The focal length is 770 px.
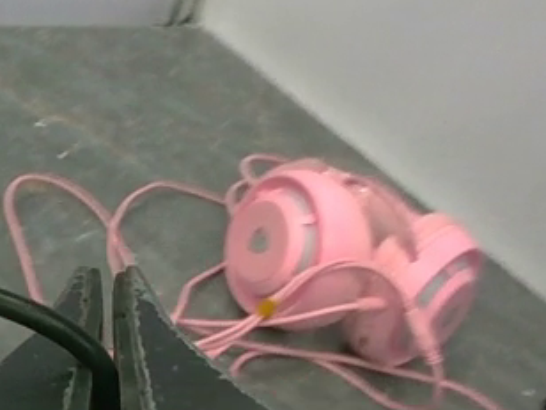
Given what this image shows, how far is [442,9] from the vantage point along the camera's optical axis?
760 mm

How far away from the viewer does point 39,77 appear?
2.274 feet

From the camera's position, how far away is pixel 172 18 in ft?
3.242

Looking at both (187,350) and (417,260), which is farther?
(417,260)

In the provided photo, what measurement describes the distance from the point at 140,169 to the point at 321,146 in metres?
0.223

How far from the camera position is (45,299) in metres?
0.460

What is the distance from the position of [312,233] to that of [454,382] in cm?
16.0

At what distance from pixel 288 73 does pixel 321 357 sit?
0.451 meters

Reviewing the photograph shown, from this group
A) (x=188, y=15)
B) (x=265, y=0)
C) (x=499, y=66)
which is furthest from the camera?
(x=188, y=15)

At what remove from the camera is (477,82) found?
0.745 m

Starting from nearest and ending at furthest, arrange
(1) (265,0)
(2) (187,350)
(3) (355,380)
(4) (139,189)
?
(2) (187,350)
(3) (355,380)
(4) (139,189)
(1) (265,0)

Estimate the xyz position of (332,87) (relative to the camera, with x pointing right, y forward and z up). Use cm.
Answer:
(6.0, 85.8, 12.7)

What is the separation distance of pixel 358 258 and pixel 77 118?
306 millimetres

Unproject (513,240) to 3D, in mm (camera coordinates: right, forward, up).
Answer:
(207, 736, -31)

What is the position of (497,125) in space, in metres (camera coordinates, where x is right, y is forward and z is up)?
(0.195, 0.738, 0.072)

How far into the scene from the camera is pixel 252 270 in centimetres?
49.4

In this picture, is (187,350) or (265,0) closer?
(187,350)

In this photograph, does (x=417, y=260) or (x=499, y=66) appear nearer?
(x=417, y=260)

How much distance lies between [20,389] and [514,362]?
1.838 ft

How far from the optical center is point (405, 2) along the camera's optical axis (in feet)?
2.581

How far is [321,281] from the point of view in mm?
467

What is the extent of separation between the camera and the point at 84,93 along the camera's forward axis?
0.699m

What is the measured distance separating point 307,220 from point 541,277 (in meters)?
0.322
